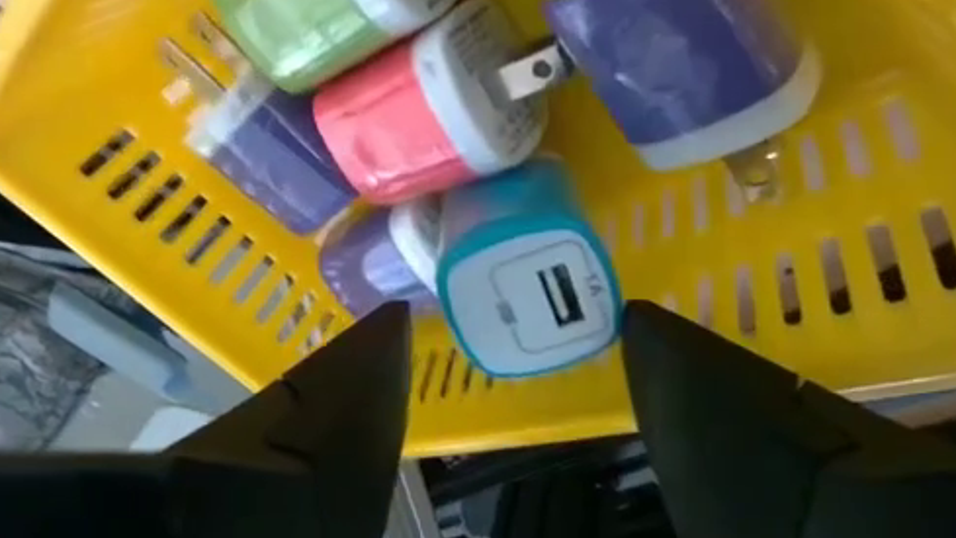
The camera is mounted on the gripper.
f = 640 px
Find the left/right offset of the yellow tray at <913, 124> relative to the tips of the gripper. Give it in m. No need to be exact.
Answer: About 0.07 m right.
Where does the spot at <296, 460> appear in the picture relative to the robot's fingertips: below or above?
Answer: In the picture, the spot at <296, 460> is below the robot's fingertips.
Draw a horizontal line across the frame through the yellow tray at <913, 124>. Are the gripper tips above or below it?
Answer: The gripper tips appear below the yellow tray at <913, 124> in the frame.
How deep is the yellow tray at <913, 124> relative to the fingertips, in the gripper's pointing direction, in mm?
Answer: It's 18 mm.
